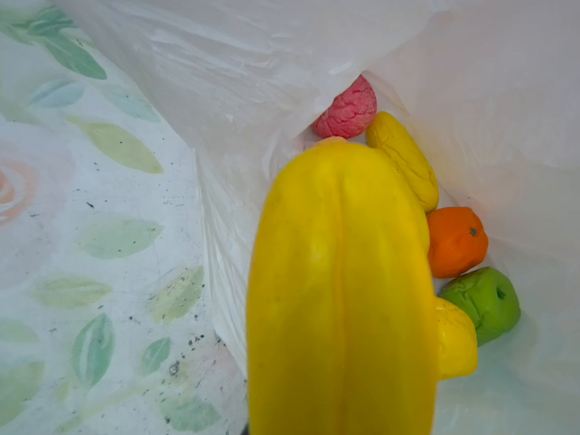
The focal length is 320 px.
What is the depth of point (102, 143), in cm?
23.1
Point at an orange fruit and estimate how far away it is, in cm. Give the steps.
Pixel: (459, 241)
Edge pixels: (457, 207), (459, 274)
Span in pixels = sqrt((459 - 457)**2 + (274 - 207)**2) = 67 px
Physical span ~ 6.5 cm
Distance from the camera = focal length * physical span / span in pixels = 320 * 6.5 / 67 = 31.0 cm
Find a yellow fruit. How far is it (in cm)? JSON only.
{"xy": [389, 137], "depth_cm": 33.3}
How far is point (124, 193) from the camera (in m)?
0.227
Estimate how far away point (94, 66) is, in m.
0.248
